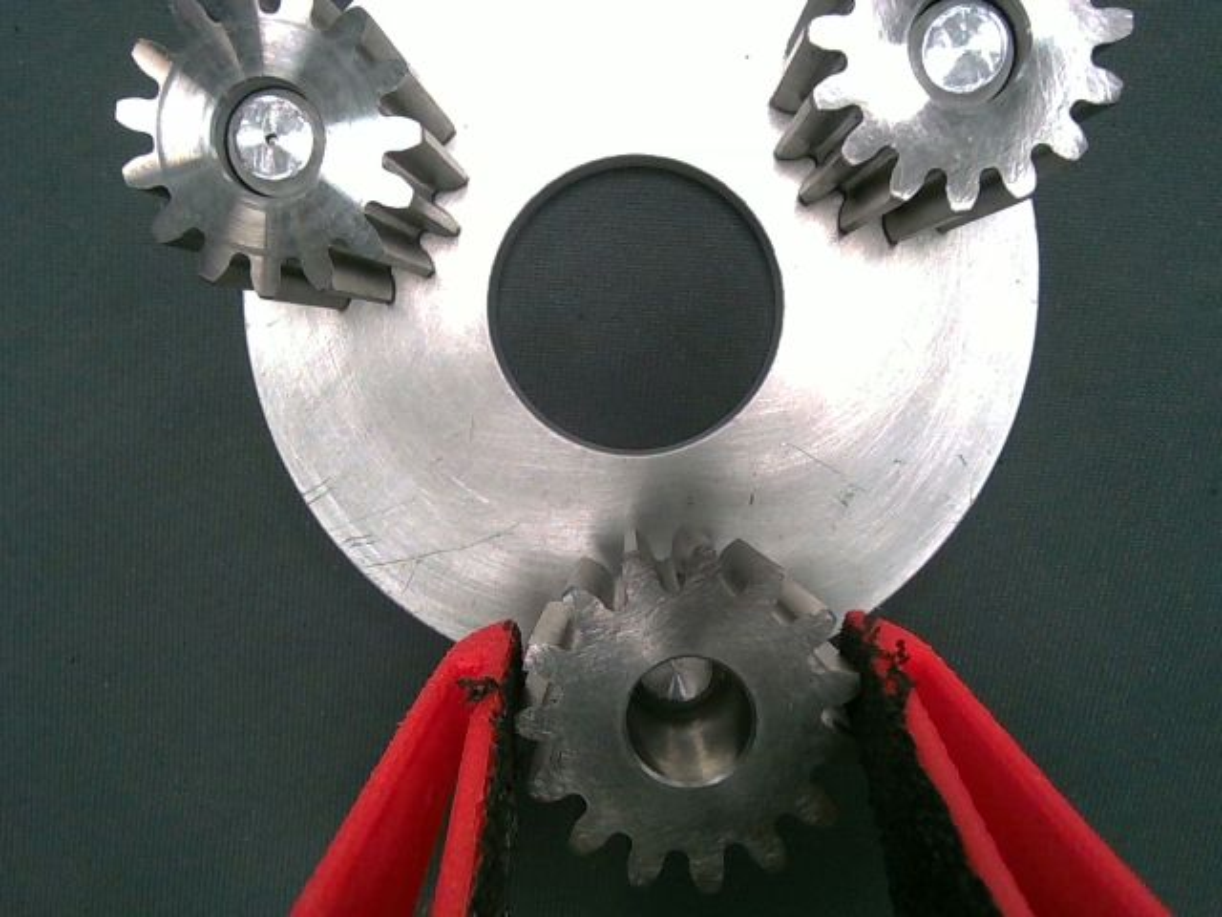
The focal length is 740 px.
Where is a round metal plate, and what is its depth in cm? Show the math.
Location: (863, 447)
Edges: (247, 319), (1033, 319)
Size in pixels = 1033 - 247 = 786 px
Actual size ~ 13.7 cm
Depth = focal length * actual size / size in pixels = 740 * 13.7 / 786 = 12.9 cm
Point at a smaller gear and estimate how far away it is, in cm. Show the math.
Location: (690, 682)
Edges: (651, 879), (715, 550)
Size in pixels = sqrt((715 - 651)**2 + (879 - 550)**2) = 335 px
Actual size ~ 4.0 cm
Depth = focal length * actual size / size in pixels = 740 * 4.0 / 335 = 8.8 cm
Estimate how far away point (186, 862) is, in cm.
15.0
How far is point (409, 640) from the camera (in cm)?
14.1
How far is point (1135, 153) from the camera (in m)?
0.13
